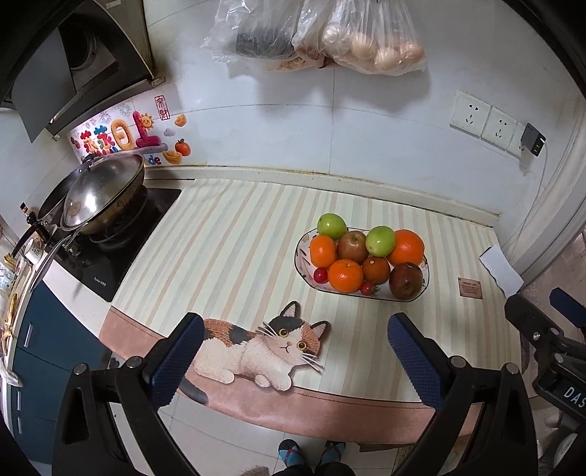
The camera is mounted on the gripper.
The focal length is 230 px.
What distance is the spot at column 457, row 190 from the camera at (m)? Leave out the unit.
0.478
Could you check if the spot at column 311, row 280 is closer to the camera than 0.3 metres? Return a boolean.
False
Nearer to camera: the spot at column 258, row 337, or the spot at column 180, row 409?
spot at column 258, row 337
